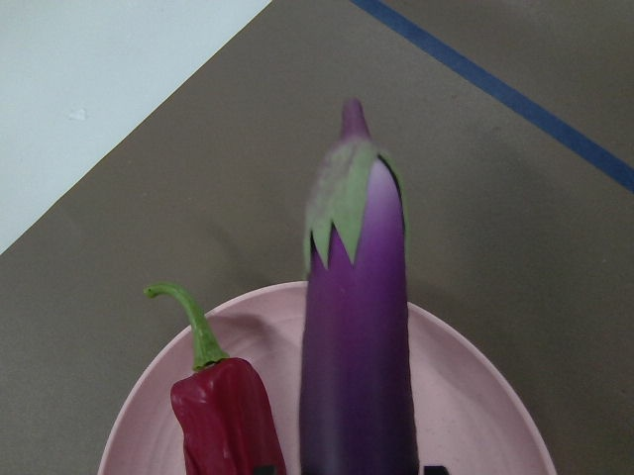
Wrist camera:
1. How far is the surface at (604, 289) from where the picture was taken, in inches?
8.3 in
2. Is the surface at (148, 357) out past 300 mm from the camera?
no
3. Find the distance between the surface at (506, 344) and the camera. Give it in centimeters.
21.3 cm
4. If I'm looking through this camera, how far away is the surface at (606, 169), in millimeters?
225 mm
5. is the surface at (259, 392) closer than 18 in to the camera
yes
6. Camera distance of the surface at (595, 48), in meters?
0.245 m
